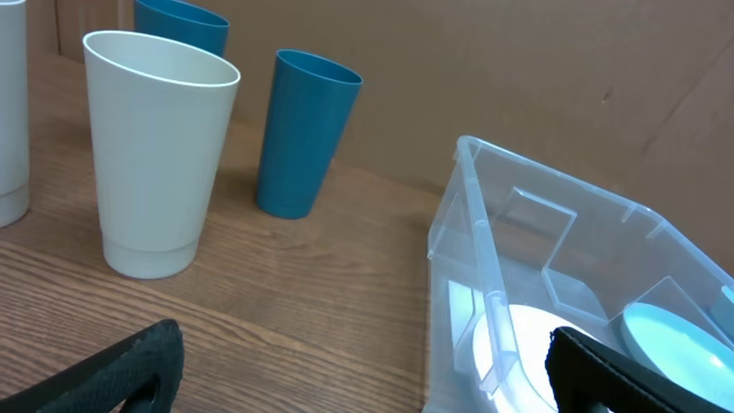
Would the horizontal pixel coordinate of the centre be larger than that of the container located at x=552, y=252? No
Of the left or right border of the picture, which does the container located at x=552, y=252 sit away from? Left
